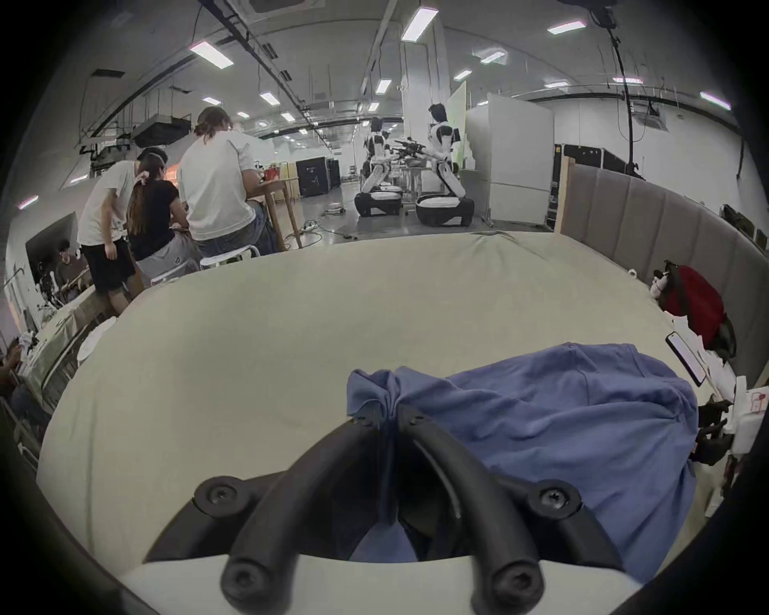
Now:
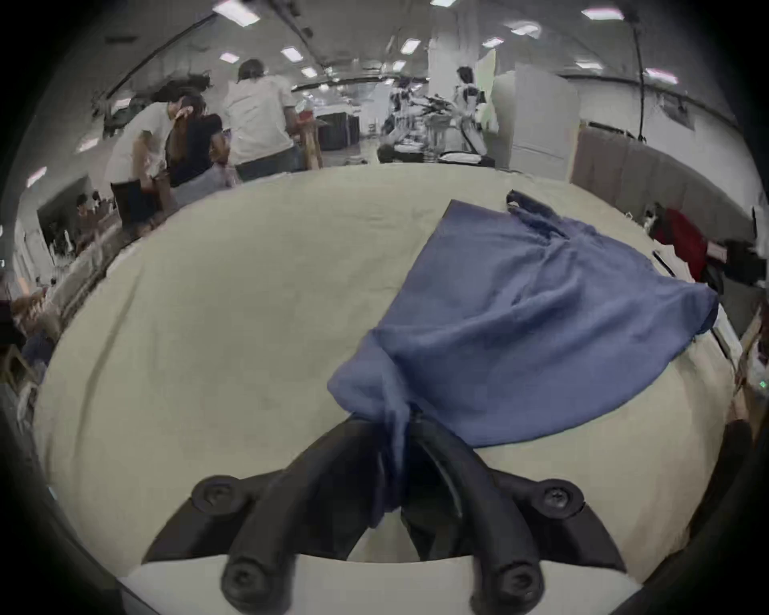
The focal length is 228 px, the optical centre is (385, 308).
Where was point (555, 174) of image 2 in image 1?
[537, 211]
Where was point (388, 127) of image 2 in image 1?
[366, 172]
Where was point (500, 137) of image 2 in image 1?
[478, 174]
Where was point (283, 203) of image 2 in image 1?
[213, 344]
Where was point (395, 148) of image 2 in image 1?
[371, 196]
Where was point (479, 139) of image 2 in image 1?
[456, 180]
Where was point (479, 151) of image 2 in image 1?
[457, 193]
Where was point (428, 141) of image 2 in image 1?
[406, 184]
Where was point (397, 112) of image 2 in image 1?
[372, 157]
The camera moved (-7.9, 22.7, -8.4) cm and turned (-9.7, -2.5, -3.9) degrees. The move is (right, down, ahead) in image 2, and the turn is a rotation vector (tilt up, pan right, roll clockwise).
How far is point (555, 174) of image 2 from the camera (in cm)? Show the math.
In image 1: (537, 211)
Lens distortion: too large to triangulate
Estimated depth ≈ 220.1 cm
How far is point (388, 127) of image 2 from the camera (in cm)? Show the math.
In image 1: (366, 172)
Lens distortion: too large to triangulate
Estimated depth ≈ 294.8 cm
